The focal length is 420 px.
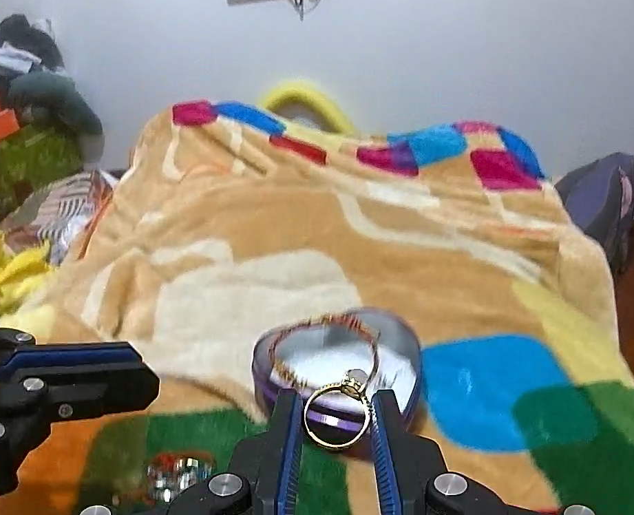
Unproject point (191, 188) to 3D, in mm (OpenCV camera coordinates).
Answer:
(-188, -106, 615)

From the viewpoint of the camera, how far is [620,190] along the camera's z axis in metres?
1.106

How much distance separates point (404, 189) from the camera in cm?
68.2

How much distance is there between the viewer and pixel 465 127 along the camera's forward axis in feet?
2.451

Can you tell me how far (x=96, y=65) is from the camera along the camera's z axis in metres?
1.501

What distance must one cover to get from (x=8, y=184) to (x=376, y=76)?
1447 millimetres

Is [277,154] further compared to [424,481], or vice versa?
[277,154]

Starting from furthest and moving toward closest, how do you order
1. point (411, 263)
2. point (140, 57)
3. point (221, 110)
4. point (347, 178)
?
point (140, 57) → point (221, 110) → point (347, 178) → point (411, 263)

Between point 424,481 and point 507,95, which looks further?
point 507,95

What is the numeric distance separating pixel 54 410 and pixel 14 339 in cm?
4.3

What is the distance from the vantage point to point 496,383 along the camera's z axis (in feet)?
0.804

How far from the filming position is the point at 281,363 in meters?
0.237

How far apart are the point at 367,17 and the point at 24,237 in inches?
48.66

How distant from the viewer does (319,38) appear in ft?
4.359

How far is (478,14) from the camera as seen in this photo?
1162 millimetres

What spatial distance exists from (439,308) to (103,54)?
1768mm

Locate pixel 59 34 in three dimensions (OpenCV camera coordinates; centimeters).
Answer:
(-112.9, -101.2, 143.5)

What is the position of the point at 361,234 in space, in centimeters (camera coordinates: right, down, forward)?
(4.1, -2.2, 39.5)

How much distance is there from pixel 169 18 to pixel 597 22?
1523 mm

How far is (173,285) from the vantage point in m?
0.370

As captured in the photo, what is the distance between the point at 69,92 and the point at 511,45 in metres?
1.684

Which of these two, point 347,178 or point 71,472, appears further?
point 347,178

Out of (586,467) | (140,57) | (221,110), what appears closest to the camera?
(586,467)
